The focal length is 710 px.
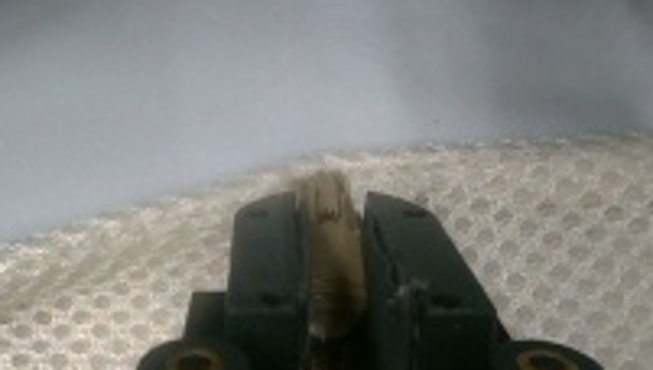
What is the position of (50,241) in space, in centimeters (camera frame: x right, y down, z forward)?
(-4.7, 1.0, 11.5)

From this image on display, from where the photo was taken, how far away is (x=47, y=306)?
0.115 metres

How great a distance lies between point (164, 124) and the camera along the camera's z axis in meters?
0.130

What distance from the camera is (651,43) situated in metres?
0.129

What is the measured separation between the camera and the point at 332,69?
0.131 meters

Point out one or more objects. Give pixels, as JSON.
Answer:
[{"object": "tan zipper band", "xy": [320, 199]}]

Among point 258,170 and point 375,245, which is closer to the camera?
point 375,245

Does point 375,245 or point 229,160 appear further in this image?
point 229,160

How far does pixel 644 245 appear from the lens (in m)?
0.116

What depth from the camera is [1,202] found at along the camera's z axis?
12.7 cm

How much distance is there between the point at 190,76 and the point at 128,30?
17 millimetres

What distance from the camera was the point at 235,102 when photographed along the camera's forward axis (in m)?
0.130

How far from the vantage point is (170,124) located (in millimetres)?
130

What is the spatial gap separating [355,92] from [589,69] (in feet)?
0.132

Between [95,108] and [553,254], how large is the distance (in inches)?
3.38

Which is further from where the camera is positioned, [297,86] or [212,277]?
[297,86]

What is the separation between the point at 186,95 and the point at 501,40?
0.058 m

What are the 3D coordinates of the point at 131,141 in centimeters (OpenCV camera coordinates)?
(-3.6, -0.8, 12.9)
